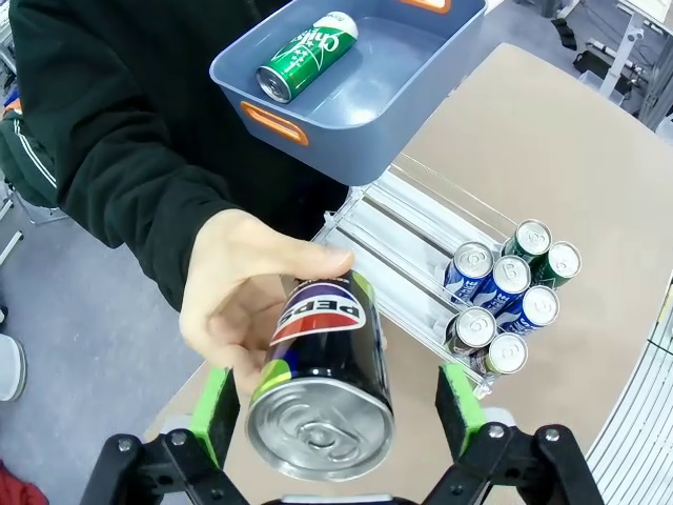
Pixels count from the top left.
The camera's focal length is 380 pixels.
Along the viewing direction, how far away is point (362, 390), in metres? 0.120 metres
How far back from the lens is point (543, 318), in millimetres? 418 millimetres
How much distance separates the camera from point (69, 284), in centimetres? 172.0 centimetres
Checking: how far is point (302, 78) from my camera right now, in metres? 0.379 metres
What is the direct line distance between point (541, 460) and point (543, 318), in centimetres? 39.2 centimetres
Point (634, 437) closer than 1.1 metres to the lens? Yes
